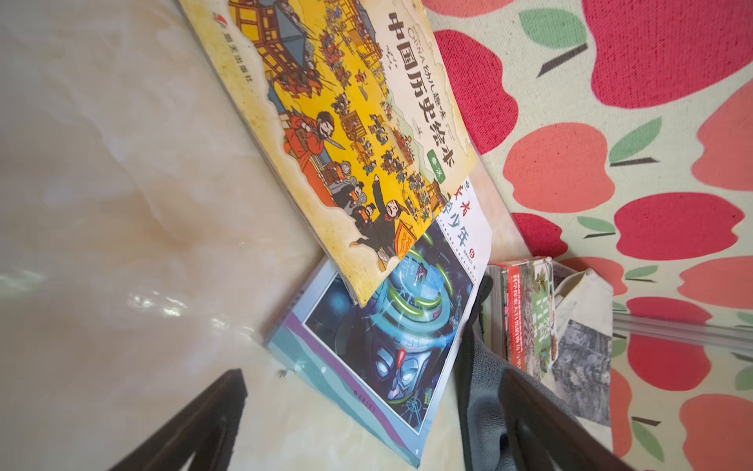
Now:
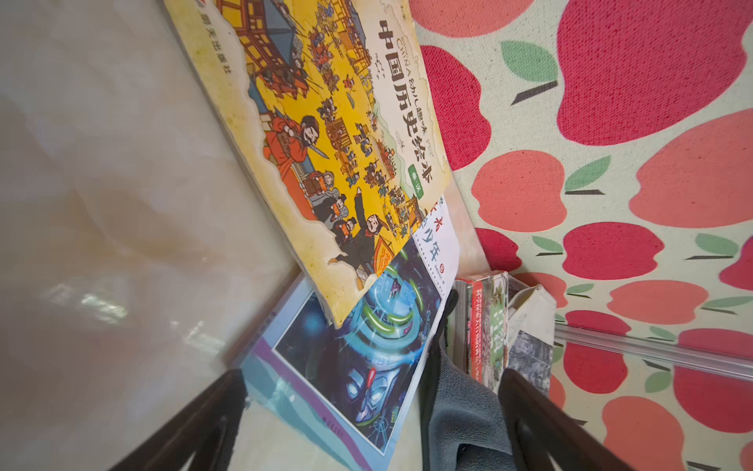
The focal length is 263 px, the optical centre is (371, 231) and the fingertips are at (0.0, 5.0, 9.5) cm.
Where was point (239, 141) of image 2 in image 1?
[262, 139]
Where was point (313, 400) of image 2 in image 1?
[344, 374]
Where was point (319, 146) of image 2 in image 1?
[335, 138]
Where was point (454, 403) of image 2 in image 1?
[491, 388]
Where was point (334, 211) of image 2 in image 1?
[353, 198]
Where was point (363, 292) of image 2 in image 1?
[386, 273]
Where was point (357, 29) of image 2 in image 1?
[366, 25]
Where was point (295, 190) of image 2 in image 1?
[314, 180]
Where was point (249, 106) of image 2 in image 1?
[269, 108]
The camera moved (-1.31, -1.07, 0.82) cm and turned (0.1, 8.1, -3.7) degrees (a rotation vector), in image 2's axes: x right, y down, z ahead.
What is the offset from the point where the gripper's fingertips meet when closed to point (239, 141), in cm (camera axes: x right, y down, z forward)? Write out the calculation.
Same point in image 1: (262, 139)
Lens distortion: small
With the camera's turn undone = (262, 139) rotated by (-0.1, -8.1, 3.7) degrees = (222, 124)
Parallax in x = 222 - 239 = -17 px
Pixels from centre = 222 - 371 = -149 px
Depth = (focal length · move right - pixels from centre · move ahead) / parallax = (263 · (-1.31) - (-149) · 0.82) / (-17) = (-344.53 - (-122.18)) / (-17) = -222.35 / (-17) = 13.1 cm
Right of the camera ≈ -6.6 cm
Down from the camera ≈ -4.2 cm
Offset = (right, down, depth) - fingertips = (-6.6, -4.2, 13.1) - (0.0, 5.0, 9.5) = (-6.6, -9.2, 3.6) cm
Between the fingers? no
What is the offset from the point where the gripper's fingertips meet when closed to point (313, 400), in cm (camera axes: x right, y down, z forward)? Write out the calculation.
Same point in image 1: (344, 374)
Lens distortion: small
With the camera's turn undone = (344, 374) rotated by (-0.1, -8.1, 3.7) degrees = (296, 375)
Parallax in y = 375 - 400 = -25 px
Pixels from centre = 375 - 231 = 144 px
Depth = (focal length · move down - pixels from centre · move ahead) / parallax = (263 · (-1.07) - 144 · 0.82) / (-25) = (-281.41 - 118.08) / (-25) = -399.49 / (-25) = 16.0 cm
Right of the camera ≈ -3.6 cm
Down from the camera ≈ 9.6 cm
Offset = (right, down, depth) - fingertips = (-3.6, 9.6, 16.0) - (0.0, 5.0, 9.5) = (-3.6, 4.6, 6.5) cm
Between the fingers? no
